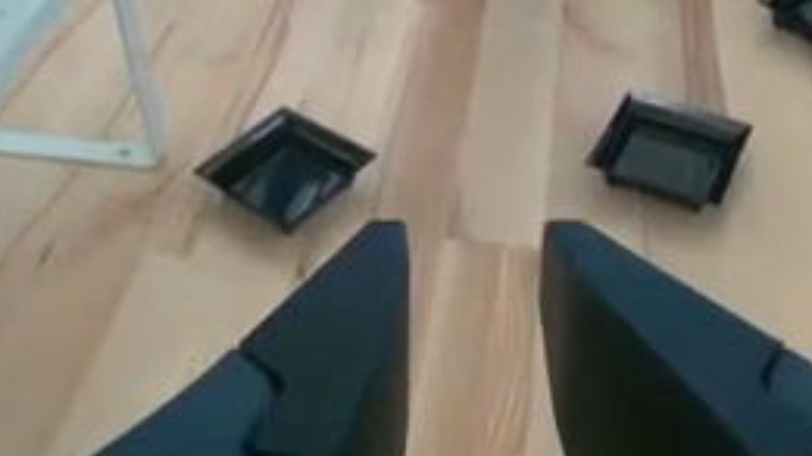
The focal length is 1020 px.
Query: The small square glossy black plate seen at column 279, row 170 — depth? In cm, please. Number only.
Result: 48.3
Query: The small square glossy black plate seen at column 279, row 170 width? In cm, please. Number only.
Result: 5.4
